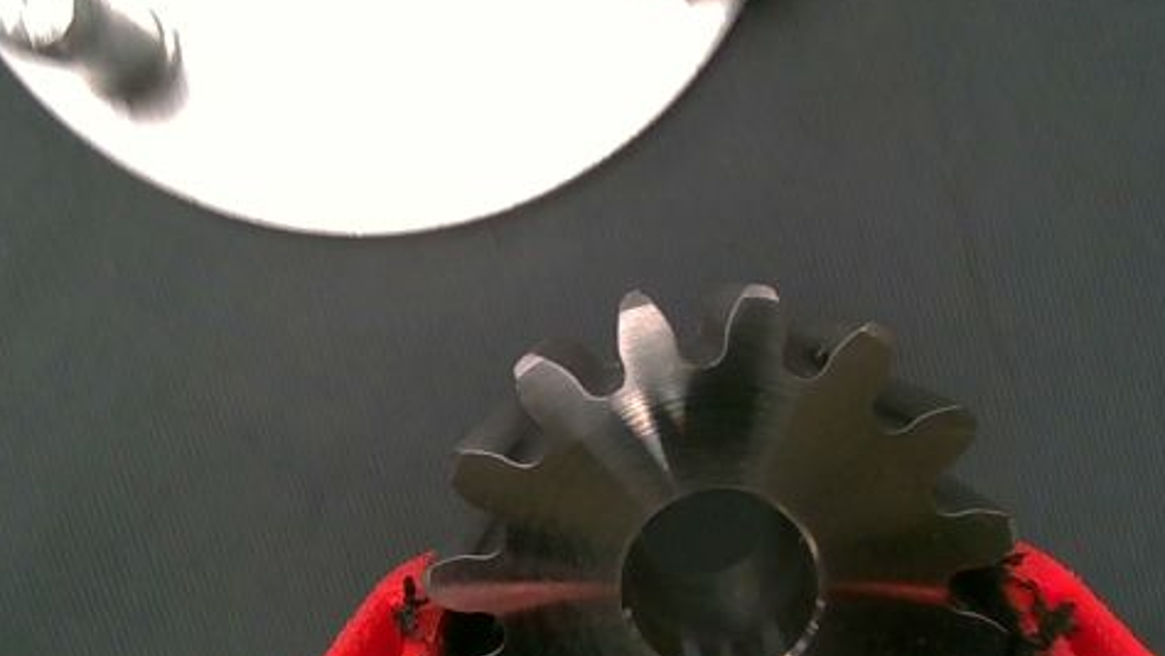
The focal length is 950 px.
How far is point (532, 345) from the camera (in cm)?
15.9
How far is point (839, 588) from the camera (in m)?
0.079
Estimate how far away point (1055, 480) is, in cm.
16.6
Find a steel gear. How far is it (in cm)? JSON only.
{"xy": [782, 544], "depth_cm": 8.4}
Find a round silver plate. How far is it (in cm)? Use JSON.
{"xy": [416, 79], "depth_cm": 14.9}
